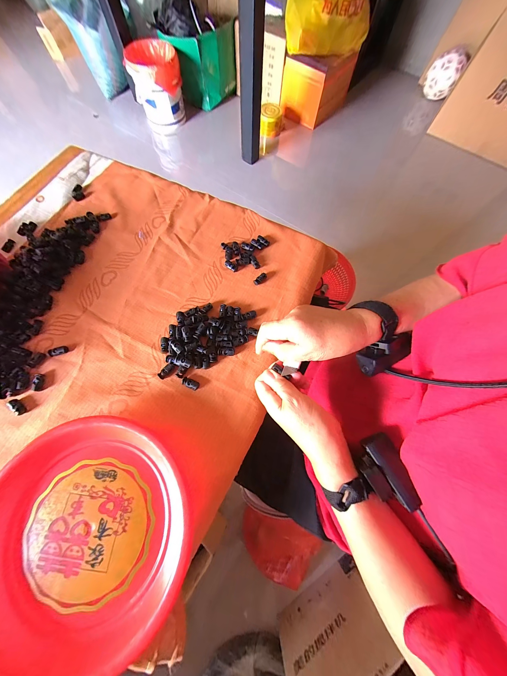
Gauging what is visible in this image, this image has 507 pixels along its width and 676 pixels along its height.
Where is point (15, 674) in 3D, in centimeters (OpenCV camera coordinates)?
(-24.1, 34.0, 22.1)

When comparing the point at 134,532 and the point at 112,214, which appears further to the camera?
the point at 112,214

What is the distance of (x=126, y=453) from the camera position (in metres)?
0.305

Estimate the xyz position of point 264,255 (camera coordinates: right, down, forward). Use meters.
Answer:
(0.021, -0.165, 0.439)

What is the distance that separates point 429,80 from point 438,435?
2.540m

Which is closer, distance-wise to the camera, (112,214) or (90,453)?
(90,453)

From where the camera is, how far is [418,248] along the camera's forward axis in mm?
1721

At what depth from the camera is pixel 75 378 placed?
35.6cm

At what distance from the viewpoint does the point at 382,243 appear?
173.4cm

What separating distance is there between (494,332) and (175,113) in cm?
178.0

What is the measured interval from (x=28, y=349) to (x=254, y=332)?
1.245 ft

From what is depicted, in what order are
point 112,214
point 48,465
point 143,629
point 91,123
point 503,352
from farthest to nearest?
1. point 91,123
2. point 112,214
3. point 48,465
4. point 143,629
5. point 503,352

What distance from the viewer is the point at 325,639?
0.510 metres

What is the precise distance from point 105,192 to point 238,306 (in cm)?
41.5

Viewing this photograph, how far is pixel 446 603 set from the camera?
20.5cm

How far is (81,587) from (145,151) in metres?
1.933

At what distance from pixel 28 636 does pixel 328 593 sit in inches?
27.39

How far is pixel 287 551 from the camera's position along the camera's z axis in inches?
25.04

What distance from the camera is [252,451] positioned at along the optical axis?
411 mm

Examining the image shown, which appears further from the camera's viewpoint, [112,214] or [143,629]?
[112,214]

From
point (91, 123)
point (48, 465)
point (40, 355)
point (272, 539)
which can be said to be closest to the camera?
point (48, 465)

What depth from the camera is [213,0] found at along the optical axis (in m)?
1.294

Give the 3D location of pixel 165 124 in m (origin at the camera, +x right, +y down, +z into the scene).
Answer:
(-0.513, -1.242, 1.273)
